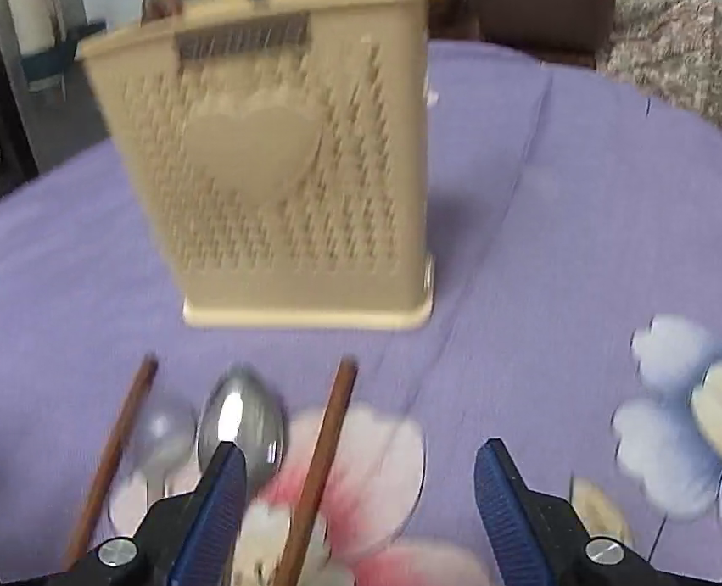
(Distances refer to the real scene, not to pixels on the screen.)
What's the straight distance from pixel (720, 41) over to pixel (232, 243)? ~30.0 inches
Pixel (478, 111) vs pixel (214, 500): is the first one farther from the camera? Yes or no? Yes
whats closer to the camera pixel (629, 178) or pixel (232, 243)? Pixel (232, 243)
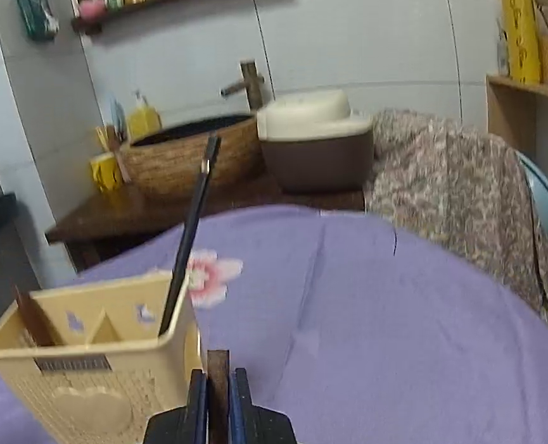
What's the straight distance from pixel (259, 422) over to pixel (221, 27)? ~47.9 inches
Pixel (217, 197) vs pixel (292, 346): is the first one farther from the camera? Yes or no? Yes
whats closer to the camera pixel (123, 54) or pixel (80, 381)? Pixel (80, 381)
